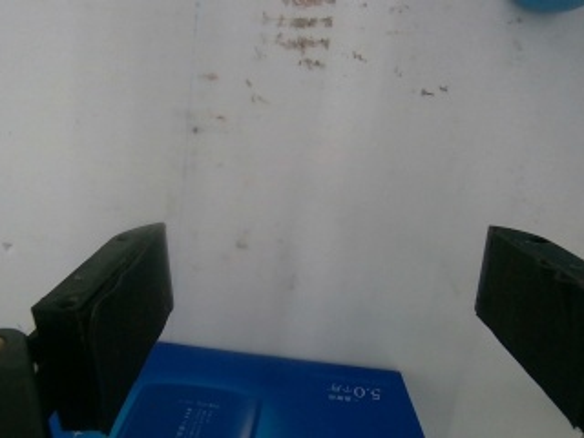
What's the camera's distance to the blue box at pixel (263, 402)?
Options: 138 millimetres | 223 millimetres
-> 223 millimetres
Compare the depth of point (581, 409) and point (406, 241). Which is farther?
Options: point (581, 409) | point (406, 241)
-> point (406, 241)
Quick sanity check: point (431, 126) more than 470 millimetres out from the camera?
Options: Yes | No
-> No
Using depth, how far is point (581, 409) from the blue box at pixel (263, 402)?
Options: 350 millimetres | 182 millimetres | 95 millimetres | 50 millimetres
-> 182 millimetres
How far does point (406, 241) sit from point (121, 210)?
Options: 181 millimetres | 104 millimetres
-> 181 millimetres
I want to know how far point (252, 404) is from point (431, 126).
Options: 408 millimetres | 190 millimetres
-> 190 millimetres
